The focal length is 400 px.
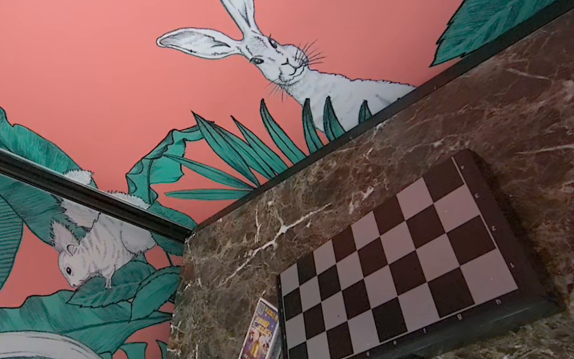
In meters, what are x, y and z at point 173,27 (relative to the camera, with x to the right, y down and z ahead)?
(-0.149, -0.184, 0.499)

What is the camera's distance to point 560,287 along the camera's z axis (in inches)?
14.05

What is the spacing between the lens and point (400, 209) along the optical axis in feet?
1.487

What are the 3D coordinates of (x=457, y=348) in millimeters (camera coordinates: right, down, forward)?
(140, 135, 392)

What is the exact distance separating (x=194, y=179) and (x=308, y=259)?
33.5 cm

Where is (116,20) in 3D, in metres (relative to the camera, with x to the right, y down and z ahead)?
(-0.224, -0.196, 0.489)

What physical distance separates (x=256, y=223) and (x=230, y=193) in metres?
0.130

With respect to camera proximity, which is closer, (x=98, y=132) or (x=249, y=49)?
(x=249, y=49)

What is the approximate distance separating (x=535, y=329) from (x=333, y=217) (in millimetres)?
252

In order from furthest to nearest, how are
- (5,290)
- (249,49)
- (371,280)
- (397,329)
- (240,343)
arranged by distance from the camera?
(5,290) > (240,343) > (249,49) > (371,280) > (397,329)

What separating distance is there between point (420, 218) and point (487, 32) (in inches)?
8.71

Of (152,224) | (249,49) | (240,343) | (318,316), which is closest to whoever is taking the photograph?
(318,316)

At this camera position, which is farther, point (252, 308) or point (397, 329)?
point (252, 308)

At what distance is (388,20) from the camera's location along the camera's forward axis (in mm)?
493

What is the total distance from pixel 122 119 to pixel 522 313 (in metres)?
0.570

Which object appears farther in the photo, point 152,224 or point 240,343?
point 152,224

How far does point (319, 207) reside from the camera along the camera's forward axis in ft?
1.959

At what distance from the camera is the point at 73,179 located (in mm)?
795

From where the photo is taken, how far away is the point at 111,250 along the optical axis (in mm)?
838

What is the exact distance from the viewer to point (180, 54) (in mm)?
535

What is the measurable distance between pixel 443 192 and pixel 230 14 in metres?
0.298

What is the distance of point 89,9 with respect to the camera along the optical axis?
0.475m

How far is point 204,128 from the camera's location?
657 mm
